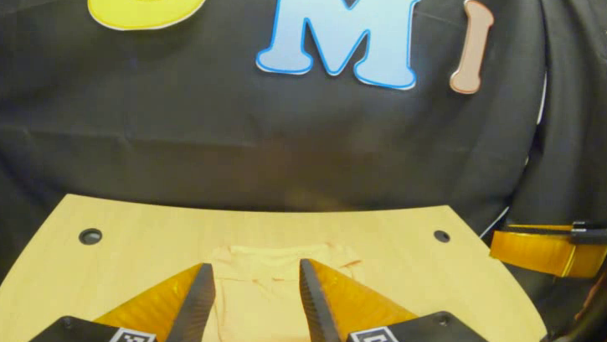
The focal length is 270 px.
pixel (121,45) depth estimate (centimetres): 41.6
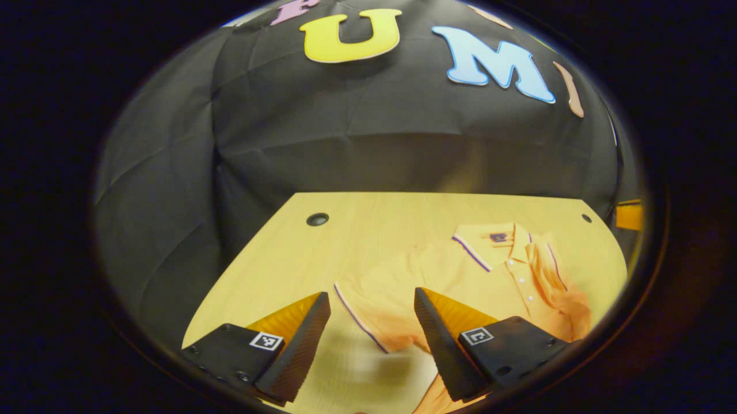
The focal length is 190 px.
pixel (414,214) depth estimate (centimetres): 43.2
